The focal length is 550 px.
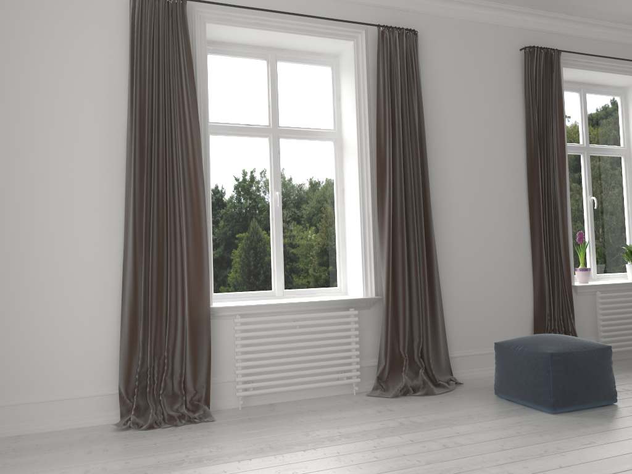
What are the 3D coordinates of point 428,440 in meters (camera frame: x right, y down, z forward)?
(0.58, 1.06, 2.84)

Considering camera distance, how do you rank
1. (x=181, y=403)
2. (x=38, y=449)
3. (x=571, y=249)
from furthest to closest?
(x=571, y=249), (x=181, y=403), (x=38, y=449)

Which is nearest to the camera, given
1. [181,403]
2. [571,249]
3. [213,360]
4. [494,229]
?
[181,403]

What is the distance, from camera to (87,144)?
3.41 metres

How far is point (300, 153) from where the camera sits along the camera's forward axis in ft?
14.1

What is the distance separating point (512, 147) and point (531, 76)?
0.62 m

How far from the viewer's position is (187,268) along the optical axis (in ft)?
11.3

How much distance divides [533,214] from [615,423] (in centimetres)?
197

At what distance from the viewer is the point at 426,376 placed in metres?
3.96

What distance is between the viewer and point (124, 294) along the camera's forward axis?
3394mm

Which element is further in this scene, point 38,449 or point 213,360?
point 213,360

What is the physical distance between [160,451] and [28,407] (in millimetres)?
981

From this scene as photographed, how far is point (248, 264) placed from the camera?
4.10 m

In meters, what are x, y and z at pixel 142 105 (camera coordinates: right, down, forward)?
(-1.09, -0.83, 3.45)

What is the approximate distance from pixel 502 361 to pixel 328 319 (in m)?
1.18

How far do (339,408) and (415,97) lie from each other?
2.33m

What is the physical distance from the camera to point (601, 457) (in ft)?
8.29

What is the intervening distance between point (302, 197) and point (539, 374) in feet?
6.86

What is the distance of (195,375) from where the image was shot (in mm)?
3396

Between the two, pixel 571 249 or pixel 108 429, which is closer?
pixel 108 429

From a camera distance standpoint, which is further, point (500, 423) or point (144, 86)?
point (144, 86)

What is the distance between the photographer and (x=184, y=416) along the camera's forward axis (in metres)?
3.29

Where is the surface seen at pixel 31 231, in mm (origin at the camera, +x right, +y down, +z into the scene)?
(-1700, -31, 3274)
